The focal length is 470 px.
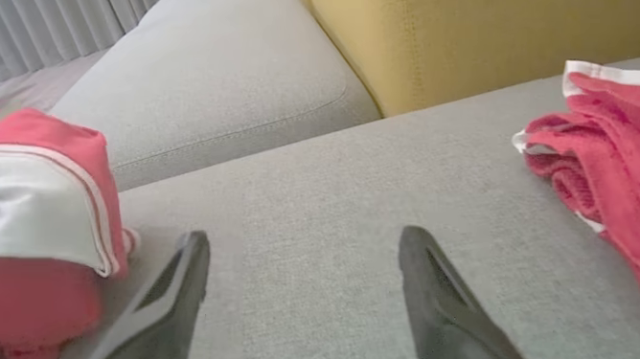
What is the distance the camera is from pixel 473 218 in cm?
25.3

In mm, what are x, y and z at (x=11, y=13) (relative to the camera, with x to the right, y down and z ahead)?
(-2228, -1198, 3333)

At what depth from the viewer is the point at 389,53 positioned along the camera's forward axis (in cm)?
55.9

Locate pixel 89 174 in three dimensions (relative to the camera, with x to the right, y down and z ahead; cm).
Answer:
(-12.4, -0.3, 24.9)

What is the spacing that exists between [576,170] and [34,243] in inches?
10.09

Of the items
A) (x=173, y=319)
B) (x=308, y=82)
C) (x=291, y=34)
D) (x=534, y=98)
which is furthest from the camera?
(x=291, y=34)

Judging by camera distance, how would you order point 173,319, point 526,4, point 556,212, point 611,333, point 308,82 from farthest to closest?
point 308,82, point 526,4, point 556,212, point 611,333, point 173,319

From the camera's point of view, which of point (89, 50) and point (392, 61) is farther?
point (89, 50)

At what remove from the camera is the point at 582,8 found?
0.494m

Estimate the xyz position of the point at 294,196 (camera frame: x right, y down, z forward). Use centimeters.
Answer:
(-1.7, 1.2, 31.4)

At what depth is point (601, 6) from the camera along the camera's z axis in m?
0.497

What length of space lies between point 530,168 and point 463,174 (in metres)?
0.038

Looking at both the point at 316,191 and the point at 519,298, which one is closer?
the point at 519,298

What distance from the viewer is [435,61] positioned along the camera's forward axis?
0.518 metres

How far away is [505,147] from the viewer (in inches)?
12.22

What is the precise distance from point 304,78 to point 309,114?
0.248 feet

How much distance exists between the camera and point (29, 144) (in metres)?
0.247

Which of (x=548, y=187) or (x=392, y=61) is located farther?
(x=392, y=61)

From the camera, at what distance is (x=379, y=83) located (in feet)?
2.062

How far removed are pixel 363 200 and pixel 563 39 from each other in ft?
1.147

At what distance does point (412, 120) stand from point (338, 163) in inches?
3.56

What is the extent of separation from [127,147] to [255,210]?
0.350 metres

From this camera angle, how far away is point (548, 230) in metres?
0.233
